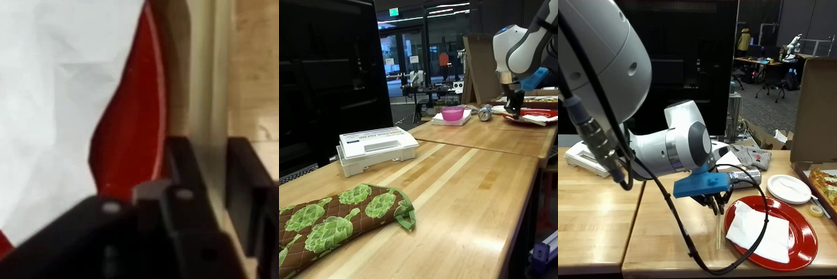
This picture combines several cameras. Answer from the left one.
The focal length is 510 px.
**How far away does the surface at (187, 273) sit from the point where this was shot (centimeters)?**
approx. 9.2cm

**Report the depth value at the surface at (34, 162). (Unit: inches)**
approx. 9.2in

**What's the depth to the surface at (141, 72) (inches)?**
approx. 7.5in

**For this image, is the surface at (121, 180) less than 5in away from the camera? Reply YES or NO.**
NO

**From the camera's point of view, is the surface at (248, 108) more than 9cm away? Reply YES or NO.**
YES

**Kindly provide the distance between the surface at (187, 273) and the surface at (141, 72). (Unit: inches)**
approx. 4.3in

